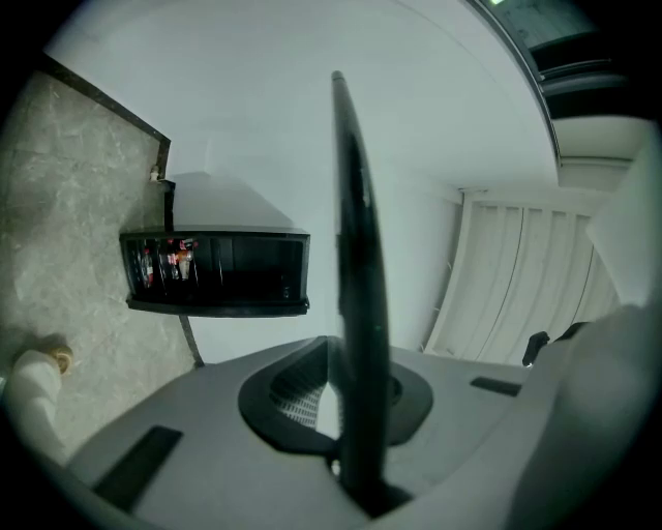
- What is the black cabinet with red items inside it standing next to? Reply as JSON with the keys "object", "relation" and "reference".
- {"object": "black cabinet", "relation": "next to", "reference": "white wall"}
- Which has the larger depth value, the fridge near <217, 272> or pixel <398, 168>?
- Pixel <398, 168>.
- In the actual world, the fridge near <217, 272> is how far from the spot near <248, 271> in millimeters? Roughly is fine.
- 207 millimetres.
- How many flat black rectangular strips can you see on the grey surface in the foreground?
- There are two flat black strips on the grey surface.
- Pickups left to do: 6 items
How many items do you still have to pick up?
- I still have 6 items to pick up.
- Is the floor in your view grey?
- Yes, the floor is grey.
